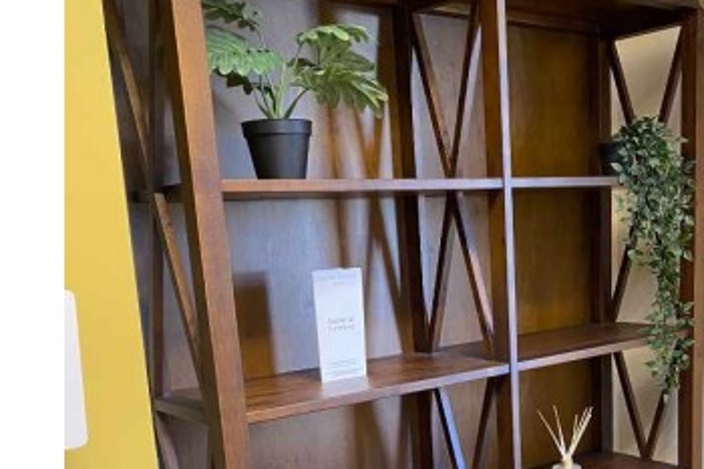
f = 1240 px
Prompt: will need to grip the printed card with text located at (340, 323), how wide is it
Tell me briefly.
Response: Somewhere near 0.1 metres.

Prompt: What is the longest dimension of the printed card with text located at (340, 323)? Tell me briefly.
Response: 0.2 metres or so.

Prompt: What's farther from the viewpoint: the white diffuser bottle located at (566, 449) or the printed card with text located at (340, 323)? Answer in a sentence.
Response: The white diffuser bottle is more distant.

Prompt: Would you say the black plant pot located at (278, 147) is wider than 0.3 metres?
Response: No.

